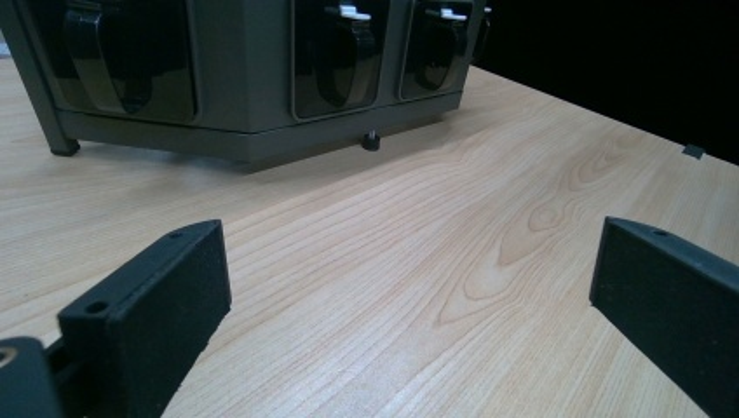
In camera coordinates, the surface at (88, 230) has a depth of 20.7 centimetres.
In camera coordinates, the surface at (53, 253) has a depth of 19.0 centimetres.
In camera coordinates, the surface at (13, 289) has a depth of 17.1 centimetres.
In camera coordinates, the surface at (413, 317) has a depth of 19.2 centimetres.
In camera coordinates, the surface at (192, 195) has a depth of 24.6 centimetres.
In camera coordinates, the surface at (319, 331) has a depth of 17.6 centimetres.
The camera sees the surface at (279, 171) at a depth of 28.6 centimetres.
